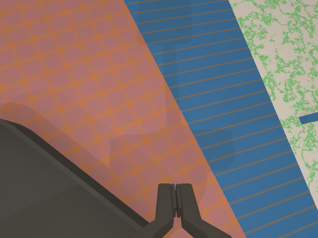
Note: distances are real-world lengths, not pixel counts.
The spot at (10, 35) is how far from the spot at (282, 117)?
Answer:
approx. 144.4cm
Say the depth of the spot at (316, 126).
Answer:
approx. 120.5cm
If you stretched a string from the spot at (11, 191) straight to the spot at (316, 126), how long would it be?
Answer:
approx. 163.4cm
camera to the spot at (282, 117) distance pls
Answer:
approx. 119.3cm
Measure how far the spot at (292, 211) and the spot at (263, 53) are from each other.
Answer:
approx. 142.5cm
